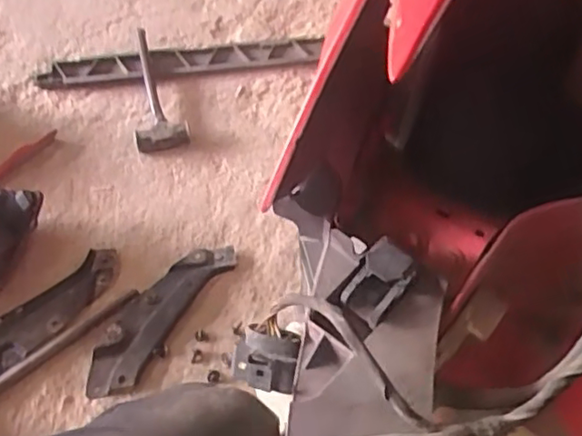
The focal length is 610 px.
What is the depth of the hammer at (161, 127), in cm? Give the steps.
Opposite edges: (138, 28), (168, 150)
Physical span across the view ≈ 26.0 cm
Span in pixels = sqrt((168 - 138)^2 + (150 - 28)^2) = 126 px
Depth = focal length * physical span / span in pixels = 610 * 26.0 / 126 = 125.9 cm
